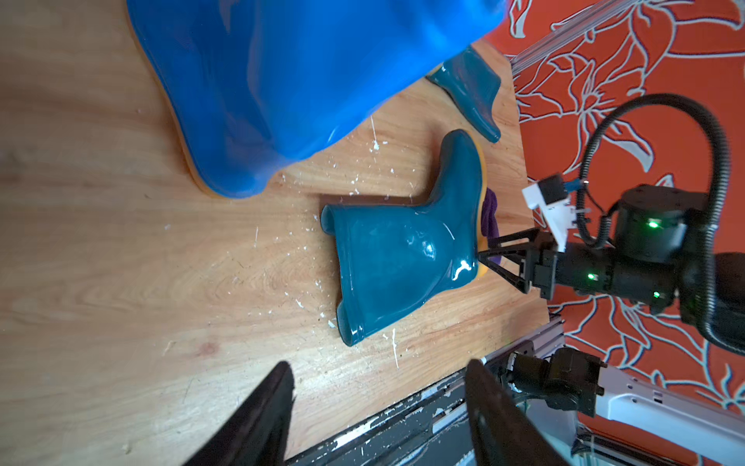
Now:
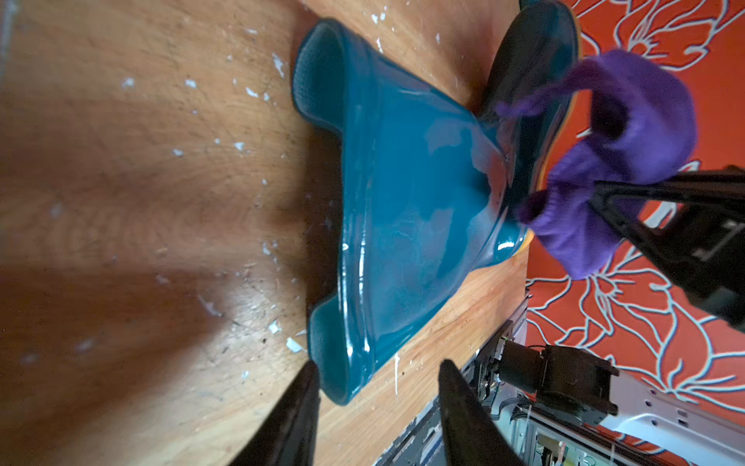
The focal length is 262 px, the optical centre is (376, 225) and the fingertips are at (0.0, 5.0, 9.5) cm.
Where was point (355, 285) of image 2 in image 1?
[350, 294]
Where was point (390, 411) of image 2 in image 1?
[395, 377]
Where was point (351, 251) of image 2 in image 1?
[345, 279]
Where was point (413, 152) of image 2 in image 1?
[374, 234]
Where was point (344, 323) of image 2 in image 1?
[346, 312]
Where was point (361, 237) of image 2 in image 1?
[349, 272]
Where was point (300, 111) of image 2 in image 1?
[324, 231]
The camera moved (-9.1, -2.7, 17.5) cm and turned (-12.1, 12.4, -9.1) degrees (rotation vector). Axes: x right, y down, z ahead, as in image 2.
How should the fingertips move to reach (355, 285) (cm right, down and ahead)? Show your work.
In image 1: (350, 294)
Lens distortion: small
Without the rotation = (350, 294) rotated by (12.1, -12.4, 9.1) degrees = (286, 230)
Shift in x = 286 − 355 = -69 px
Pixels from centre = 286 − 376 = -90 px
Depth = (focal length × move right − pixels from centre × move ahead) / shift = (262 × (-9.1) − (-90) × 17.5) / (-69) = (-2384.2 − (-1575)) / (-69) = -809.2 / (-69) = 11.7 cm
Right of the camera ≈ -0.9 cm
Down from the camera ≈ 2.5 cm
From the fingertips = (right, down, depth) − fingertips = (-0.9, 2.5, 11.7) − (0.0, 5.0, 9.5) = (-0.9, -2.5, 2.2) cm
Between the fingers? no
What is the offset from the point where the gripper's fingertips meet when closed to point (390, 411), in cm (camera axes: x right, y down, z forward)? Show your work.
In image 1: (395, 377)
Lens distortion: small
Without the rotation = (395, 377) rotated by (12.1, -12.4, 9.1) degrees = (320, 309)
Shift in y = 309 − 411 = -102 px
Pixels from centre = 309 − 225 = 84 px
Depth = (focal length × move down − pixels from centre × move ahead) / shift = (262 × (-2.7) − 84 × 17.5) / (-102) = (-707.4 − 1470) / (-102) = -2177.4 / (-102) = 21.3 cm
Right of the camera ≈ 1.1 cm
Down from the camera ≈ 14.1 cm
From the fingertips = (right, down, depth) − fingertips = (1.1, 14.1, 21.3) − (0.0, 5.0, 9.5) = (1.1, 9.1, 11.8) cm
Between the fingers? no
